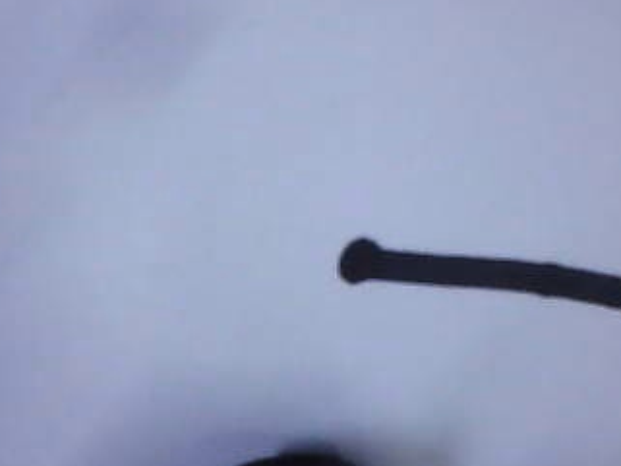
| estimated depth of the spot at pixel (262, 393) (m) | 0.109 |
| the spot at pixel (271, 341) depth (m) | 0.108 |
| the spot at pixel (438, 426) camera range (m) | 0.107 |
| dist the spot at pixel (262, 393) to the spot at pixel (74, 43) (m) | 0.048 |
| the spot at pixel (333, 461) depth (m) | 0.102 |
